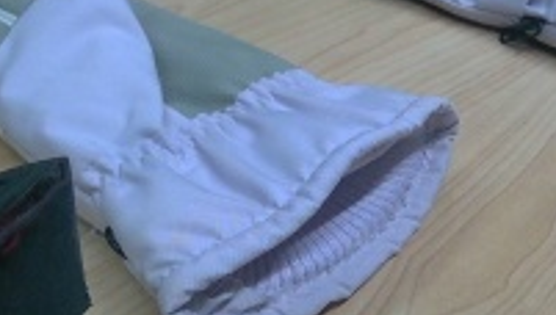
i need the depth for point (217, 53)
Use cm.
Roughly 22.8 cm.
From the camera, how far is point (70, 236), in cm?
Roughly 8.8 cm.
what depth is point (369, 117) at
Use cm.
Roughly 17.6 cm.
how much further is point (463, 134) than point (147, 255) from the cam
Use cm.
Roughly 9.9 cm.
